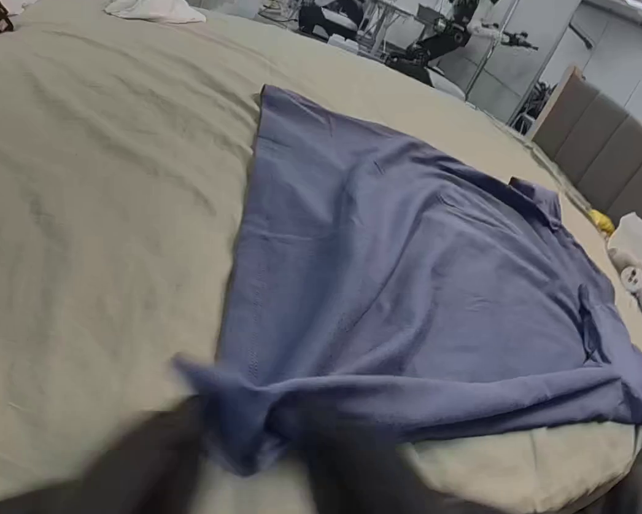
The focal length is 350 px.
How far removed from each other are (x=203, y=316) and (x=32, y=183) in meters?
0.181

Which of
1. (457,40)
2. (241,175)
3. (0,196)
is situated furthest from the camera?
(457,40)

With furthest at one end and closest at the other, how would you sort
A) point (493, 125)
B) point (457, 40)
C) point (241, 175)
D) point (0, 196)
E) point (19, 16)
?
1. point (457, 40)
2. point (493, 125)
3. point (19, 16)
4. point (241, 175)
5. point (0, 196)

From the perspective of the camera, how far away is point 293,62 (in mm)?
639

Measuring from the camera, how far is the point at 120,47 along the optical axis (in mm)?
437

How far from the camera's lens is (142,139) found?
291 mm

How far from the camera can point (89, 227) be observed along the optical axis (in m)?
0.203

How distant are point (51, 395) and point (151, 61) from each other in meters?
0.496

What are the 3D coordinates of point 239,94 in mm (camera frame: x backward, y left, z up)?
(-437, 106, 225)

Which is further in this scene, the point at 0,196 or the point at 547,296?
the point at 547,296

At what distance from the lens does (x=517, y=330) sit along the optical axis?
31.3 cm

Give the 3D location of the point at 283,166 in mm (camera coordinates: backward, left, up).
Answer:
(-330, 35, 89)

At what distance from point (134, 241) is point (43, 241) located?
64 millimetres

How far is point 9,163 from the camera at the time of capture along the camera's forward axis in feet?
0.673

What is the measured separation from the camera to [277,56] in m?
0.634

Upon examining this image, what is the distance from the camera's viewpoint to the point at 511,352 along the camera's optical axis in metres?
0.290

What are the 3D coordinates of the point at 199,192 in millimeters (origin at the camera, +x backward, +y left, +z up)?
(-272, 99, 54)

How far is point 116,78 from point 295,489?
481 millimetres

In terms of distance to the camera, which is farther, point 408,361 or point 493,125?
point 493,125

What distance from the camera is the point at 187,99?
1.235ft

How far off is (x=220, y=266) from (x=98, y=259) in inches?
3.22

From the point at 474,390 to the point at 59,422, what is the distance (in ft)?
0.794

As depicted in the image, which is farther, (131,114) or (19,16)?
(19,16)
